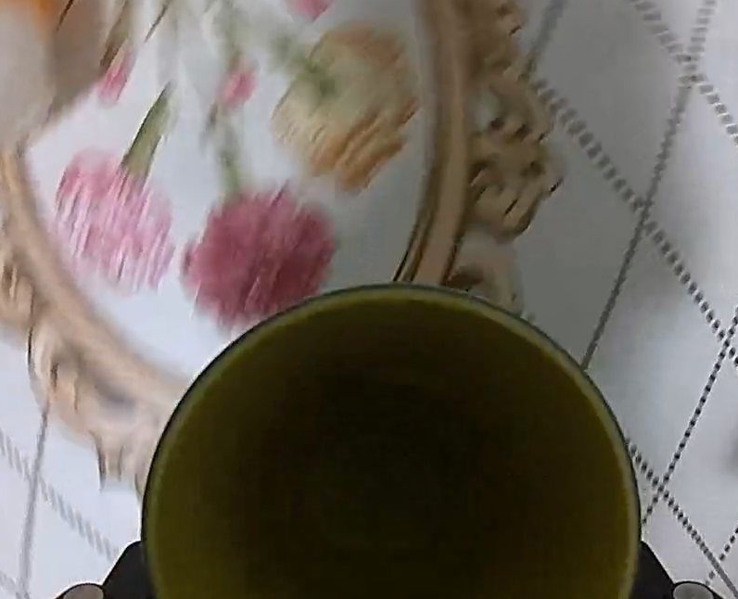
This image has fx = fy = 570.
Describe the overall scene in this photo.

A round, dark olive-green container fills the lower middle of the view, with dark gripper parts on either side of it. Behind it is a white surface with crossing lines and a slightly blurry floral design of pink and peach flowers inside an ornate tan border. Part of an orange and whitish object shows in the top left corner.

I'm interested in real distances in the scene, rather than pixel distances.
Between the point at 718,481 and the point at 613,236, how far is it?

Approx. 114 millimetres

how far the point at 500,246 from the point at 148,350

Approx. 116 millimetres

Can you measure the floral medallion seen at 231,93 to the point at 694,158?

Approx. 159 millimetres

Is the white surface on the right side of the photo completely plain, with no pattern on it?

No, it is crossed by dark dashed and solid lines.

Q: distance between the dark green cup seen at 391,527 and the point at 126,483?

Approx. 95 millimetres

